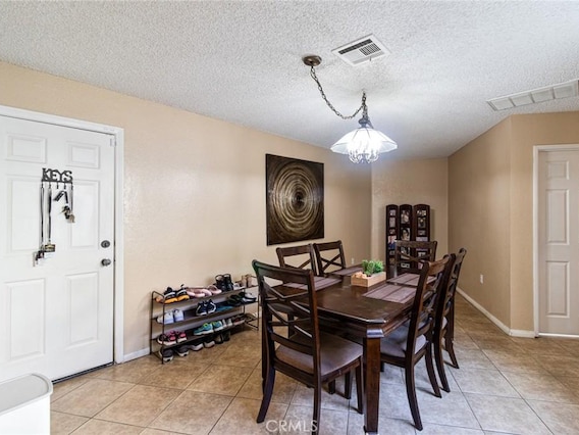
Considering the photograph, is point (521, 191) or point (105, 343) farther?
point (521, 191)

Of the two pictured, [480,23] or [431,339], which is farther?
[431,339]

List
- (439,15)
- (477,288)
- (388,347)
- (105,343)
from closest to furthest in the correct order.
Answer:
(439,15) < (388,347) < (105,343) < (477,288)

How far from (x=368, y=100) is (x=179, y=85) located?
1.69 metres

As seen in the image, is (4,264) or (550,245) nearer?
(4,264)

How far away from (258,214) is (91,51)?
7.59 ft

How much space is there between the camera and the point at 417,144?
4506 mm

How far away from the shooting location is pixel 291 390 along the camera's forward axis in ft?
7.21

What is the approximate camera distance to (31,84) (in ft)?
7.51

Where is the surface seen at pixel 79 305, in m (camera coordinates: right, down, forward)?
(-1.73, 0.73, 2.52)

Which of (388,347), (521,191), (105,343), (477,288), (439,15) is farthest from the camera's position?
(477,288)

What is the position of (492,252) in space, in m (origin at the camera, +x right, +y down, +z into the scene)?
(2.53, 0.44, 3.59)

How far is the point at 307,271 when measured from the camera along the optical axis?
1.51 m

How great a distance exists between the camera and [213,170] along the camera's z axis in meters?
3.37

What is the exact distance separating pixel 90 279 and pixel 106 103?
4.96 feet

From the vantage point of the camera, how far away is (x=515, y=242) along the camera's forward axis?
3.14m

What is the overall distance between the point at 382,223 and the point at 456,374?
12.4 ft

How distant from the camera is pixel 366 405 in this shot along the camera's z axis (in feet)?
5.45

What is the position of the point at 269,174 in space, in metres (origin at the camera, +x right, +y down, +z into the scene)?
(-0.26, -0.58, 3.98)

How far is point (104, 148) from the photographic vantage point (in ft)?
8.64

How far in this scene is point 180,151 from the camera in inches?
122

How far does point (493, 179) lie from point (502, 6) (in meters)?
2.58

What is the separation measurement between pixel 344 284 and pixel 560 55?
219 centimetres
